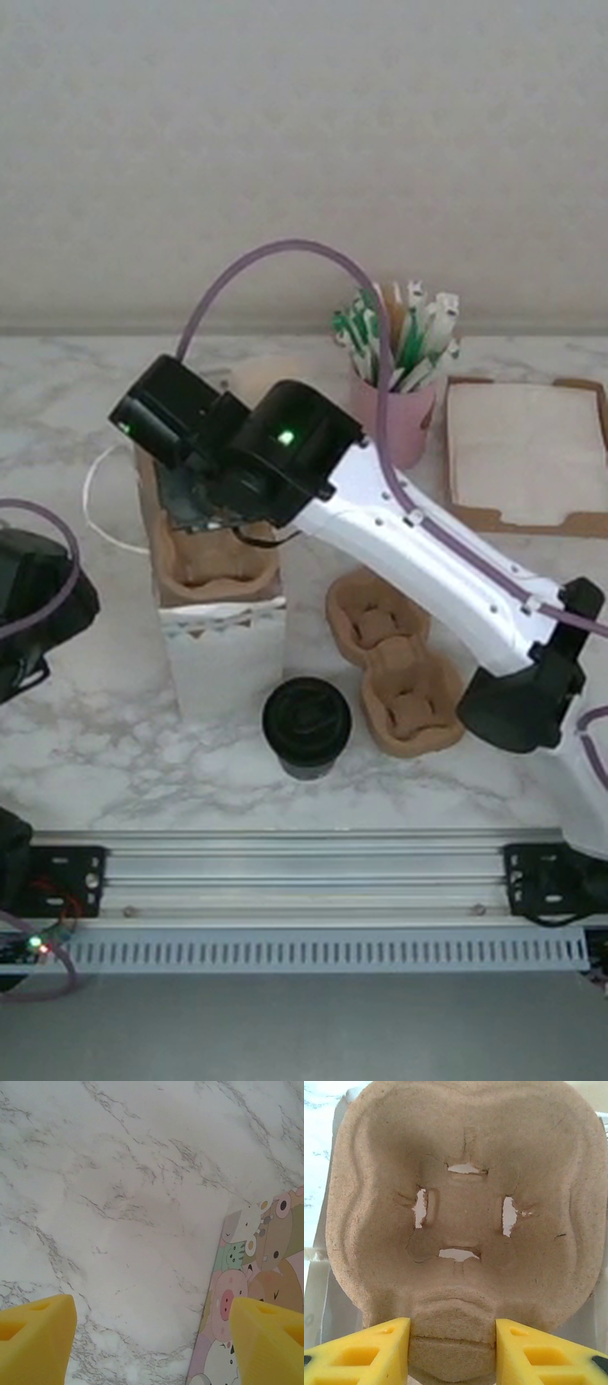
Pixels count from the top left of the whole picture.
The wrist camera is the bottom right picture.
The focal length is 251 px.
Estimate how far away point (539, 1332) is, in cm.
7.7
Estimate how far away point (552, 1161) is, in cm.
9.8
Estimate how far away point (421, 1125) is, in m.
0.100
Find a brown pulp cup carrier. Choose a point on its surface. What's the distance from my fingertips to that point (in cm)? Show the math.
Where the fingertips would meet: pixel (452, 1330), depth ≈ 9.3 cm
Brown pulp cup carrier: pixel (463, 1227), depth ≈ 12.6 cm
Forward = object depth - fingertip depth = 12.6 - 9.3 = 3.3 cm
Right of the fingertips ≈ 0.6 cm
Down from the fingertips ≈ -3.9 cm
Total distance = √(forward² + right² + down²) = √(3.3² + 0.6² + (-3.9)²) = 5.1 cm
